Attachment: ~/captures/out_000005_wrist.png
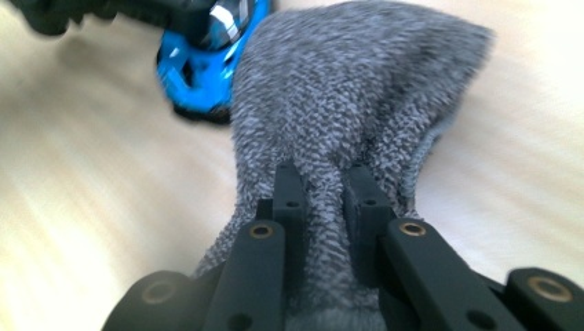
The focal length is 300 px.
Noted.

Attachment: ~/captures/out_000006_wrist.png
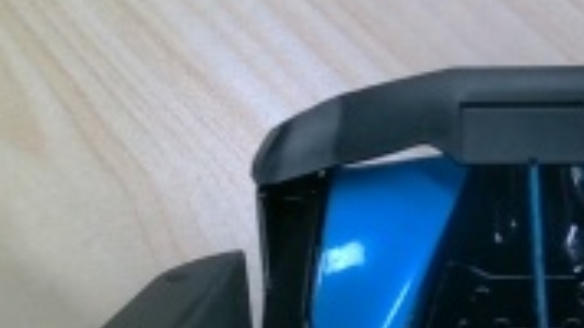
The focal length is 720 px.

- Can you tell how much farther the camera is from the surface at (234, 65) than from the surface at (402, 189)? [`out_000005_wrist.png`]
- ~6.2 cm
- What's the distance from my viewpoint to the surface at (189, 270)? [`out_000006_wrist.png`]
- ~9.0 cm
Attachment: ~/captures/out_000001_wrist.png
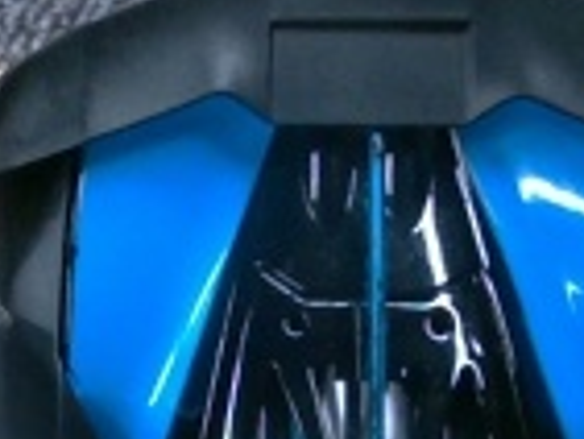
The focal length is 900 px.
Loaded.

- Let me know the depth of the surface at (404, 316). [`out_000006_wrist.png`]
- ~7.1 cm
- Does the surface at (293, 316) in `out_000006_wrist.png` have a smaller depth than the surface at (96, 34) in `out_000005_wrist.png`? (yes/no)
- Yes
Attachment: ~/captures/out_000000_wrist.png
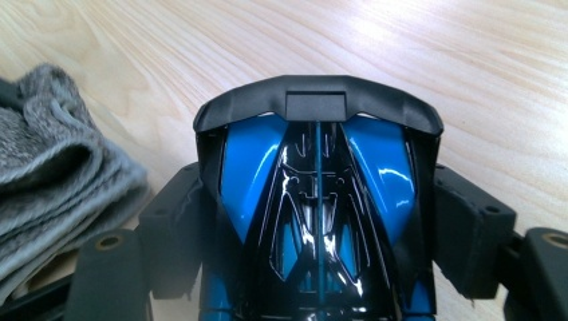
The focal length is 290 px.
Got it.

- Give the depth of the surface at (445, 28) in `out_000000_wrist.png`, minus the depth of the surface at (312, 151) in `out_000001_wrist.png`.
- 11.4 cm
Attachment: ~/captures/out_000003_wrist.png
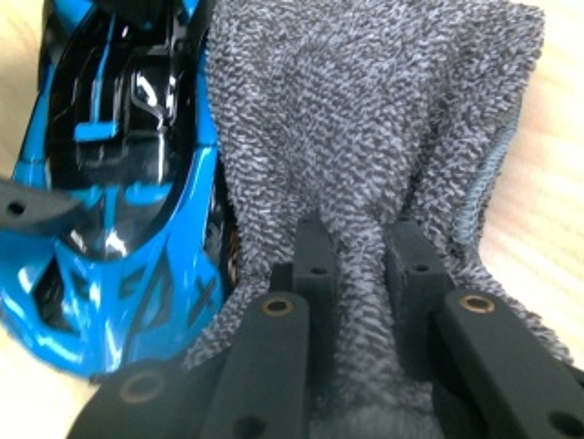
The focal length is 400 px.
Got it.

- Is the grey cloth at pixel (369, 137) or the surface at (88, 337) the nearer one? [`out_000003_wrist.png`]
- The grey cloth at pixel (369, 137)
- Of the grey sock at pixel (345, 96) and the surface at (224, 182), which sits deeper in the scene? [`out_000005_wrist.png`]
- The surface at (224, 182)
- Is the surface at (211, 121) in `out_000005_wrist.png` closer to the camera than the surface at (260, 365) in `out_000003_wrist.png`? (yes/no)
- No
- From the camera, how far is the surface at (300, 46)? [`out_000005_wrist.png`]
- ~9.7 cm
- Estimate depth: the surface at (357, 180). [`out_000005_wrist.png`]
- ~7.7 cm
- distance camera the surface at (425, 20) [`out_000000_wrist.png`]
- ~19.8 cm
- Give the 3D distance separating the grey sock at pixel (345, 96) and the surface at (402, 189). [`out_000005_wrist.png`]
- ~3.2 cm
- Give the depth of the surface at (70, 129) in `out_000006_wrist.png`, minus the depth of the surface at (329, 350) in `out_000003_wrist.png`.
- 7.5 cm
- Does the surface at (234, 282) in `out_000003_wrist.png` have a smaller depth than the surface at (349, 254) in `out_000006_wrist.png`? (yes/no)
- No
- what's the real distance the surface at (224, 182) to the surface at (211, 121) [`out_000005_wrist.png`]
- ~3.8 cm
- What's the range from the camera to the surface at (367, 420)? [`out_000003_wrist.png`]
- ~6.3 cm
